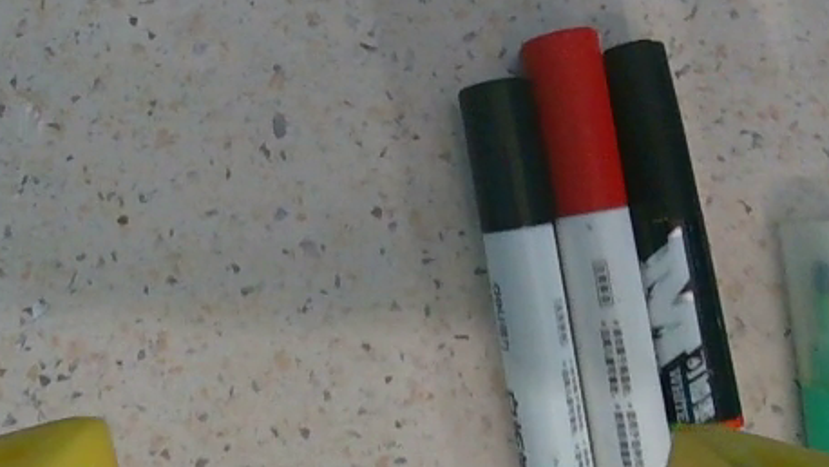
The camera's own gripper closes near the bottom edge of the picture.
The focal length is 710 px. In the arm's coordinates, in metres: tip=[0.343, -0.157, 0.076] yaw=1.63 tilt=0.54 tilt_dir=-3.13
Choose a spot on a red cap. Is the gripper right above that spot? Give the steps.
Red cap: pixel (569, 113)
Spot straight below the gripper: (380, 374)
Gap right in the image ≈ 0.038 m
Gap up in the image ≈ 0.056 m
Image right, in the arm's axes = (cos(yaw), sin(yaw)) = (cos(1.63), sin(1.63)) = (-0.059, 0.998)
Image up, in the arm's axes = (-sin(yaw), cos(yaw)) = (-0.998, -0.059)
Move = gap right × image right + gap up × image up = 0.038 × (-0.059, 0.998) + 0.056 × (-0.998, -0.059) = (-0.058, 0.035) m
New position = tip + move = (0.343, -0.157) + (-0.058, 0.035) = (0.285, -0.122) m
Length of the move = √((-0.058)² + 0.035²) = 0.068 m
Lined up (within 0.02 m)? 0.068 ≥ 0.02, so no
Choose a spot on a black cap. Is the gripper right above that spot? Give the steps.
Black cap: pixel (502, 154)
Spot straight below the gripper: (380, 374)
Gap right in the image ≈ 0.024 m
Gap up in the image ≈ 0.048 m
Image right, in the arm's axes = (cos(yaw), sin(yaw)) = (cos(1.63), sin(1.63)) = (-0.059, 0.998)
Image up, in the arm's axes = (-sin(yaw), cos(yaw)) = (-0.998, -0.059)
Move = gap right × image right + gap up × image up = 0.024 × (-0.059, 0.998) + 0.048 × (-0.998, -0.059) = (-0.049, 0.021) m
New position = tip + move = (0.343, -0.157) + (-0.049, 0.021) = (0.294, -0.136) m
Length of the move = √((-0.049)² + 0.021²) = 0.053 m
Lined up (within 0.02 m)? 0.053 ≥ 0.02, so no
